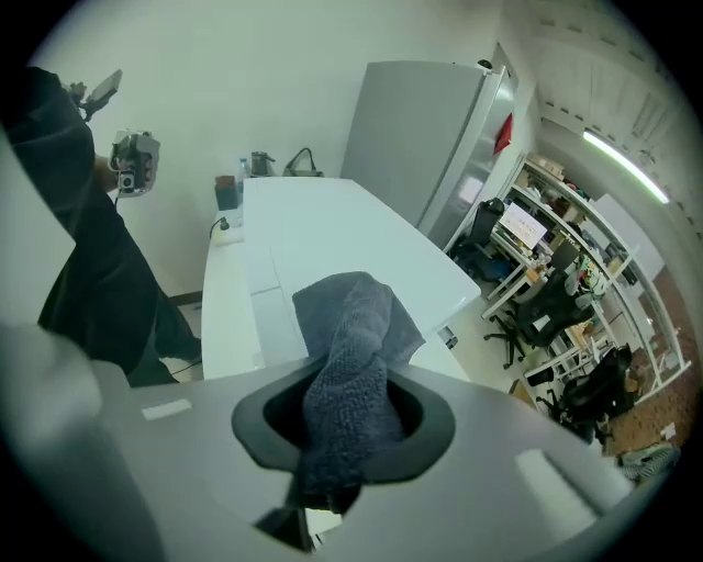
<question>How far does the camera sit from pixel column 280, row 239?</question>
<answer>18.7 cm</answer>
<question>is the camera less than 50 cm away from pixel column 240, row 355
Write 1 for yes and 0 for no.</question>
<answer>1</answer>
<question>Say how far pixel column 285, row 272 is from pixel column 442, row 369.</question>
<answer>46.2 cm</answer>
